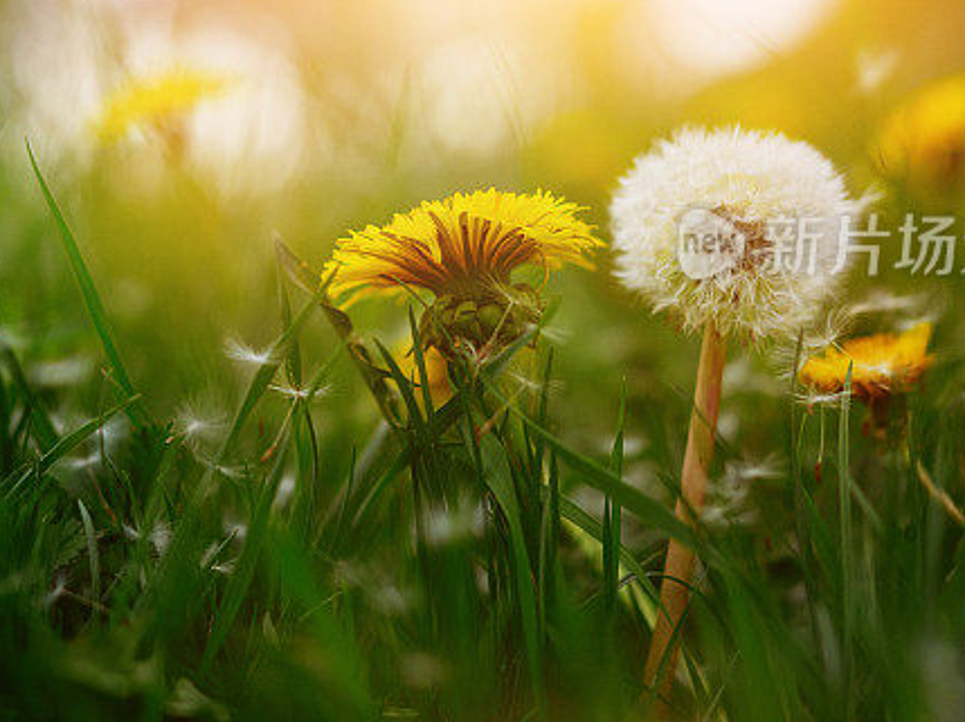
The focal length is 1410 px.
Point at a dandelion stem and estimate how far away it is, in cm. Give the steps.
Position in the image: (687, 511)
Endpoints: (660, 700), (718, 331)
Apparent size = sqrt((718 - 660)**2 + (700 - 331)**2) = 374 px
Actual size ~ 6.0 cm
Distance from the camera = focal length * actual size / apparent size = 1410 * 6.0 / 374 = 22.6 cm
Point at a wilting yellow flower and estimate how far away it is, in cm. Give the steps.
Position in the image: (460, 246)
Endpoints: (322, 271), (592, 228)
Apparent size = sqrt((592 - 322)**2 + (271 - 228)**2) = 273 px
Actual size ~ 4.6 cm
Distance from the camera = focal length * actual size / apparent size = 1410 * 4.6 / 273 = 23.8 cm
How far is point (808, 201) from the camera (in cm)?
23.4
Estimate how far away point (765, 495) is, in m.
0.265
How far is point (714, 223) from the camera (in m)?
0.238
